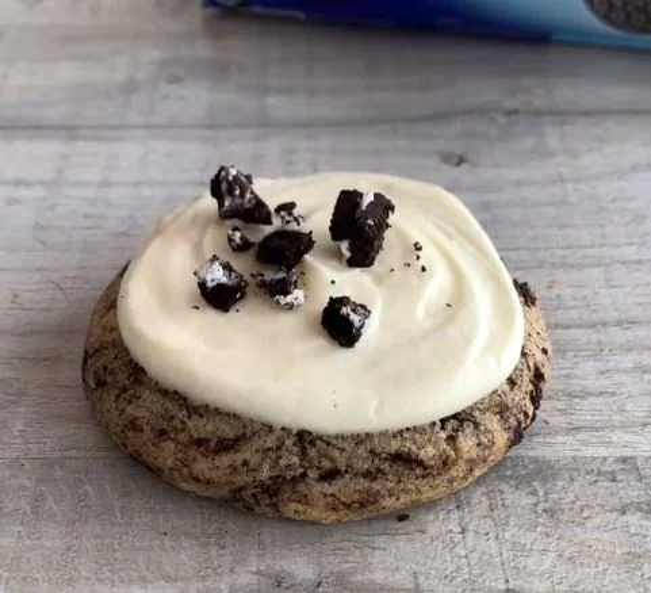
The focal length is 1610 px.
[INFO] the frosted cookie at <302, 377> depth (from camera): 11.7in
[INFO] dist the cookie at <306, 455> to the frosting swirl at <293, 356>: 0.7in
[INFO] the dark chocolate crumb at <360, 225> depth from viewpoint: 12.5in
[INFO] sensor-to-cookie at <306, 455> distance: 11.8in
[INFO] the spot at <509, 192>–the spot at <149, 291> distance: 4.6in
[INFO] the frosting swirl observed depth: 11.9in
